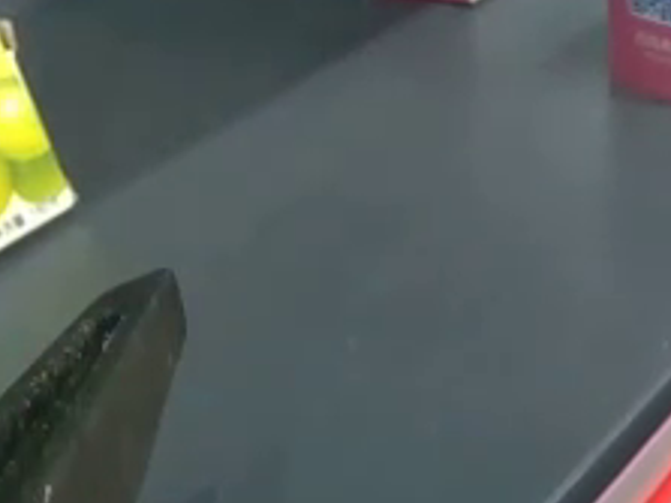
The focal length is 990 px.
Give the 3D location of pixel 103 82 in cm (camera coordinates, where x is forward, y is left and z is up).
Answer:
(31.6, 6.7, 4.9)

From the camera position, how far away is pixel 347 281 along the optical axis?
0.705ft

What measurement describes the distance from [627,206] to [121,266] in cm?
11.6

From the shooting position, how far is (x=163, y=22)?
348 millimetres

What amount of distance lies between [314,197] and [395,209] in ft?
0.070

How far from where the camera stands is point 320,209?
237 millimetres

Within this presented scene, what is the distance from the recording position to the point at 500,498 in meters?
0.163

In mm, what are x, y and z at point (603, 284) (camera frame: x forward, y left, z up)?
(200, -56, -7)

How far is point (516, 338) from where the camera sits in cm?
19.2

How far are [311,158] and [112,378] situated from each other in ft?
0.500

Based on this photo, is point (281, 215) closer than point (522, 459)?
No

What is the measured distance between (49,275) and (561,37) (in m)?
0.153

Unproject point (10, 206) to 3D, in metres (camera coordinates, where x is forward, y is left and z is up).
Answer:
(0.239, 0.072, 0.009)

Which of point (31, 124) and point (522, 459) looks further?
point (31, 124)

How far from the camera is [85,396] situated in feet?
0.343

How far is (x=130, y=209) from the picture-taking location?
25.1 centimetres

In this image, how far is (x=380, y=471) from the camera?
173 mm

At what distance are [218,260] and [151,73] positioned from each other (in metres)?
0.106

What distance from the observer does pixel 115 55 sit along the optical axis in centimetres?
33.2

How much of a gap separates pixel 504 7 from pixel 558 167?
0.289ft
